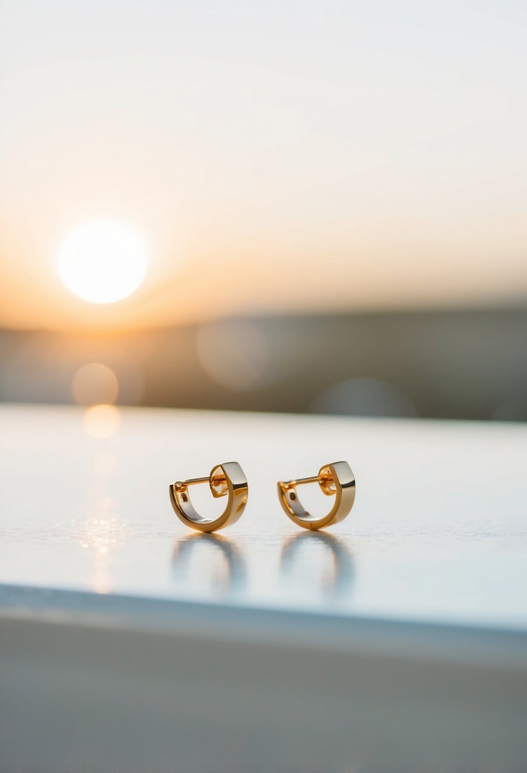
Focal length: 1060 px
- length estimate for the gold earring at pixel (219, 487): 12 millimeters
